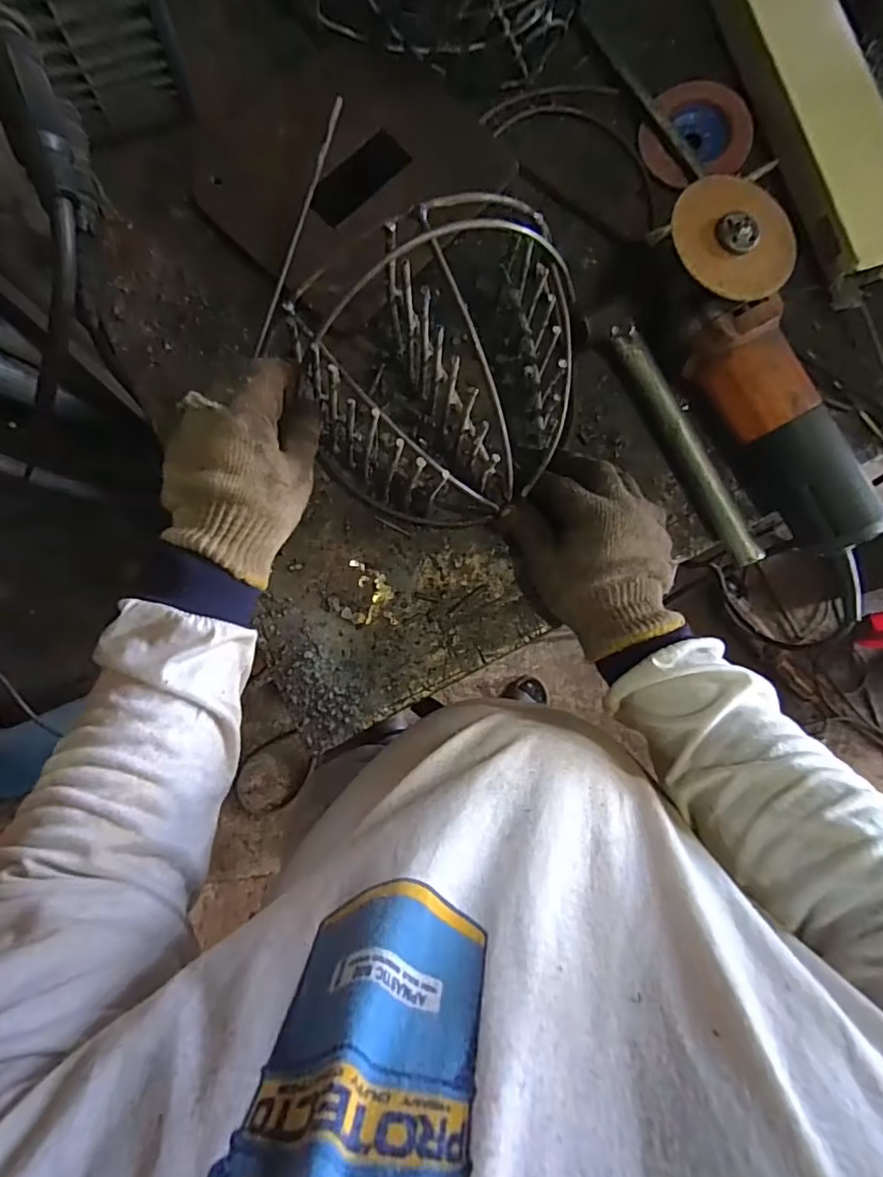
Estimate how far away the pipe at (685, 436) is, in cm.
45.3
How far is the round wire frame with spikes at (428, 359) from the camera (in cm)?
39.4
